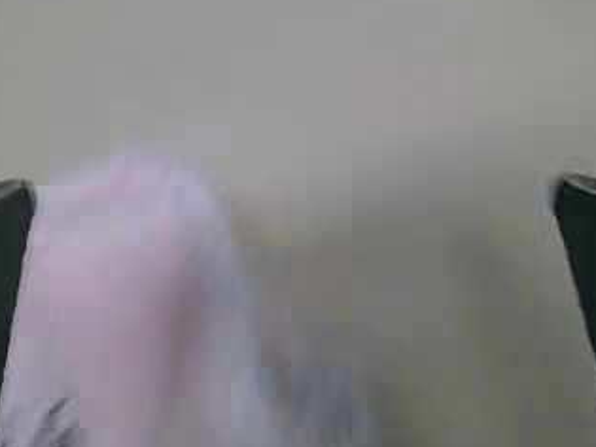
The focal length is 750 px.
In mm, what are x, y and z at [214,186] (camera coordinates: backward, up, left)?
(-182, 9, 20)

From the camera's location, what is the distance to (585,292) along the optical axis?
0.098 metres

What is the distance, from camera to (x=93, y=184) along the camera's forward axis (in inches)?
7.80

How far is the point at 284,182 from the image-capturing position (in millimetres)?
174

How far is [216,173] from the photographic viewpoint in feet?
0.604

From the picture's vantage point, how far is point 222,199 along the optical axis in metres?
0.178

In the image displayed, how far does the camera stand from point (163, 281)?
0.170 meters

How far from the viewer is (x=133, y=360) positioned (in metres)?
0.159

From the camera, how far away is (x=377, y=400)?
0.128 metres

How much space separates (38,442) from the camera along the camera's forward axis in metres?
0.156

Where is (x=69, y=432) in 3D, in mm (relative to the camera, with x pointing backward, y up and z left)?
(-155, -43, 48)

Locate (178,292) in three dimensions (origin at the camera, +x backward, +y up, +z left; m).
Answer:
(-0.166, -0.015, 0.026)
